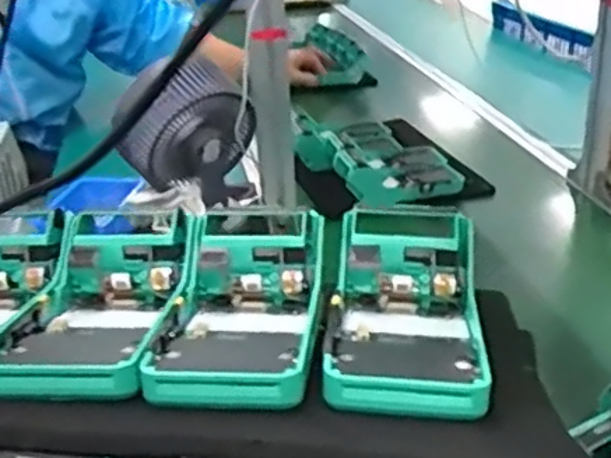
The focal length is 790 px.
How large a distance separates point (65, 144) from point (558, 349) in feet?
2.942

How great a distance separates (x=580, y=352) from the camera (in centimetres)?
102.1

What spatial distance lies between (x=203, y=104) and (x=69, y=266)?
16.46 inches

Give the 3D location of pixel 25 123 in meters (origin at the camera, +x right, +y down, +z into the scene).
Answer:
(-0.486, -0.183, 1.361)

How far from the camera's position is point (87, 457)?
29.5 centimetres

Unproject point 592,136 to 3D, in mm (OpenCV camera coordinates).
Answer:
(388, -126, 1085)

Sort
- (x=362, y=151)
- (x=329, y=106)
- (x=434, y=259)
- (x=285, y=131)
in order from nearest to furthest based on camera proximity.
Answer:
(x=434, y=259) < (x=285, y=131) < (x=362, y=151) < (x=329, y=106)

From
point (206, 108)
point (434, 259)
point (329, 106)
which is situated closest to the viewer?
point (434, 259)

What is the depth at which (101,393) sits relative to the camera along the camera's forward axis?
35.3cm

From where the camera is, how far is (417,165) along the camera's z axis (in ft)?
3.761

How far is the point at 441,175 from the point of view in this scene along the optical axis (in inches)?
44.16

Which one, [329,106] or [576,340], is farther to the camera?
[329,106]

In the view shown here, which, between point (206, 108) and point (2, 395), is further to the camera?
point (206, 108)

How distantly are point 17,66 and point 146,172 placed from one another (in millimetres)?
534

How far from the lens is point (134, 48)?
4.586 ft

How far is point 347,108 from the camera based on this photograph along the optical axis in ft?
5.297

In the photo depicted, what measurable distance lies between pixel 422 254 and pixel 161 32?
1.115 meters

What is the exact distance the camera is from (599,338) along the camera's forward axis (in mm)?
1016

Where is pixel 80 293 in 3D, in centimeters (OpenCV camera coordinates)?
(-13.6, 3.9, 47.3)

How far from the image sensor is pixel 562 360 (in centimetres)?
103.2

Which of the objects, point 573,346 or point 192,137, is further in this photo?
point 573,346

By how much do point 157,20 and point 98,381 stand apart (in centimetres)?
121.3

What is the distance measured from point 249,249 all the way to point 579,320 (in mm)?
712
